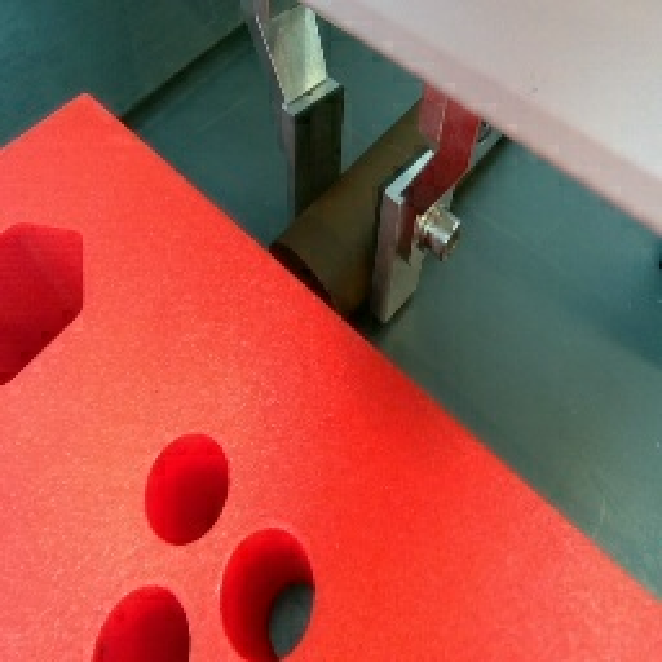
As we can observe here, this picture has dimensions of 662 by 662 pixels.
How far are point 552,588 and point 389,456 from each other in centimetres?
2.9

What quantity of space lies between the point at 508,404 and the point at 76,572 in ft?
0.392

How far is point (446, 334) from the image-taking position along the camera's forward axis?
0.141 metres

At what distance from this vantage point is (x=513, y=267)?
5.99 inches

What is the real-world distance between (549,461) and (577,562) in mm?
64

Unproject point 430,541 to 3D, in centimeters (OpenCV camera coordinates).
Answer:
(1.8, 2.6, 6.6)

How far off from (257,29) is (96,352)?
0.090 meters

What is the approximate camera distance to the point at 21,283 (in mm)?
107

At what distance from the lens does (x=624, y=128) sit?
0.171 feet

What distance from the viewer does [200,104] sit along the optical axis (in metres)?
0.200

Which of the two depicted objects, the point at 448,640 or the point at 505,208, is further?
the point at 505,208

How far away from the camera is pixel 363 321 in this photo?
0.474ft

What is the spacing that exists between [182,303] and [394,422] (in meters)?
0.049

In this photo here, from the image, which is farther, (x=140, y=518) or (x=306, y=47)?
(x=306, y=47)

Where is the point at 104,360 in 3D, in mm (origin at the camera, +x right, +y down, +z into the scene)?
(-45, 4, 83)

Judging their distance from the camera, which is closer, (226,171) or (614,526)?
(614,526)

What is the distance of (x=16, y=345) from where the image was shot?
11.0 cm

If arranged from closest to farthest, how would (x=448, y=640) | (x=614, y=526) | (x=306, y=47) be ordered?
(x=448, y=640) → (x=614, y=526) → (x=306, y=47)

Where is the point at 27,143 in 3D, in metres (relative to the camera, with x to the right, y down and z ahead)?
(-0.084, -0.040, 0.113)

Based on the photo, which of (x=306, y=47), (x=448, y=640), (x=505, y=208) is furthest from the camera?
(x=505, y=208)

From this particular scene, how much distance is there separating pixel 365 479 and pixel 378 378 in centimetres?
1.5

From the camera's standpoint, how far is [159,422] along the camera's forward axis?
0.252 feet

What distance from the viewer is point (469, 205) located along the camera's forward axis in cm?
16.6
